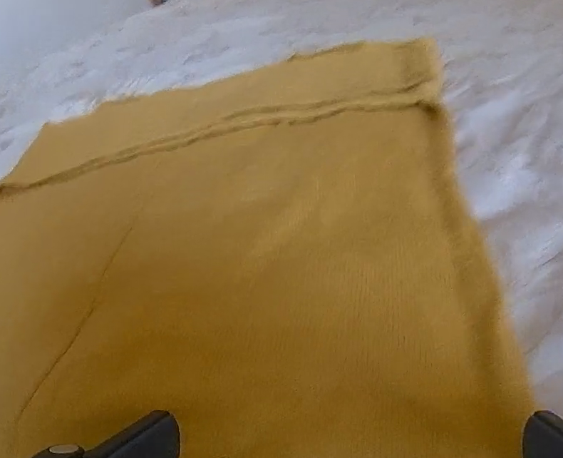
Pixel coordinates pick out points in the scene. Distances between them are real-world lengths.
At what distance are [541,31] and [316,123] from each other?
0.916 feet

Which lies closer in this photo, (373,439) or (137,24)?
(373,439)

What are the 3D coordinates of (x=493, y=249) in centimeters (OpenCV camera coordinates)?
(8.2, 0.7, 19.3)

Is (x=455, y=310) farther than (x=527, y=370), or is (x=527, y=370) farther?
(x=455, y=310)

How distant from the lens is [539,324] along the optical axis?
0.160 m

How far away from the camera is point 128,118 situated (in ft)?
1.556

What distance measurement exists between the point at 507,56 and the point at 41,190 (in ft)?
1.299

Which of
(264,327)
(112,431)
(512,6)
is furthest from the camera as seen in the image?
(512,6)

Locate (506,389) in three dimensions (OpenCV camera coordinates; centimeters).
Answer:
(6.8, 4.8, 14.4)

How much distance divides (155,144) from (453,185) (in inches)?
9.46

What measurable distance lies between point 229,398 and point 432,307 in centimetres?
7.7

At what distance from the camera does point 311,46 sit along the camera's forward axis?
536 millimetres

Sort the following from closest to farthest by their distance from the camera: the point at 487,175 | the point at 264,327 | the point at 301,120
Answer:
the point at 264,327, the point at 487,175, the point at 301,120

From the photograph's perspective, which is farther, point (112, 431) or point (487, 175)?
point (487, 175)

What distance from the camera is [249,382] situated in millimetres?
171

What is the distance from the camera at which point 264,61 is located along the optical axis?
0.518m

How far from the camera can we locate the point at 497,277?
18.0 centimetres

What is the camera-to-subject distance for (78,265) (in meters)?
0.269

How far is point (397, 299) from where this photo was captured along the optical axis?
18.5 cm

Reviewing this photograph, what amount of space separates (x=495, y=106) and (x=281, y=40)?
331 millimetres

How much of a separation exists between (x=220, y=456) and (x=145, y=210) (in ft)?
0.581

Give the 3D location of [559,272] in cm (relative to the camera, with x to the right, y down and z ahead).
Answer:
(10.2, 1.4, 17.4)

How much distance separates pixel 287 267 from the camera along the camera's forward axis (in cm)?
21.5
